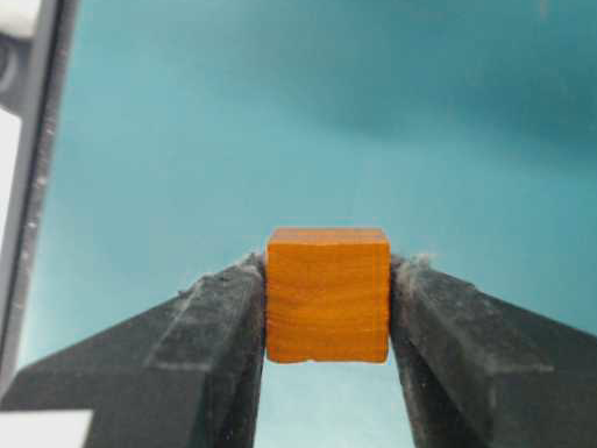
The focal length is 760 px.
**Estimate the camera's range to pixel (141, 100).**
About 23.0 cm

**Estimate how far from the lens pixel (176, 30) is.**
About 22.4 cm

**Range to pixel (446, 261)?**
About 22.9 cm

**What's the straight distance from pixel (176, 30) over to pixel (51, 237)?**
About 7.8 cm

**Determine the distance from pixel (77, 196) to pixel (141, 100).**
About 3.8 cm

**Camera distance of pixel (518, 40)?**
About 21.3 cm

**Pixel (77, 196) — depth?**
About 23.9 cm

